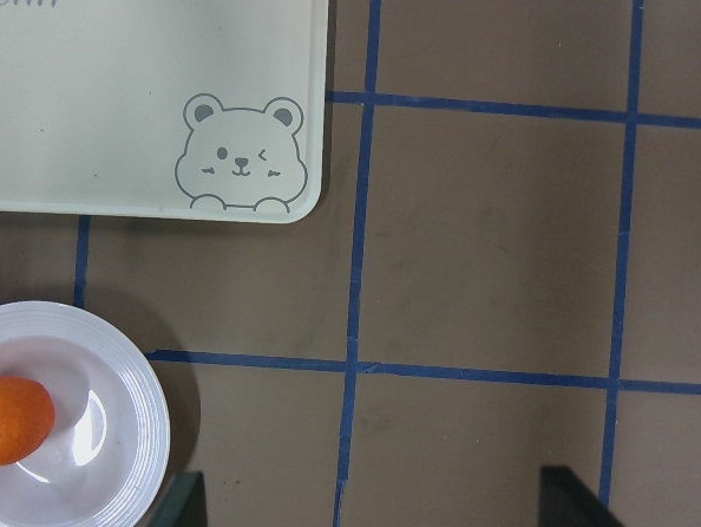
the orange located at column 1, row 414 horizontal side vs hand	left
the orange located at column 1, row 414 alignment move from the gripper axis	0.267 metres to the left; 0.073 metres down
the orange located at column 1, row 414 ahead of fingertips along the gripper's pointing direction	0.259 metres
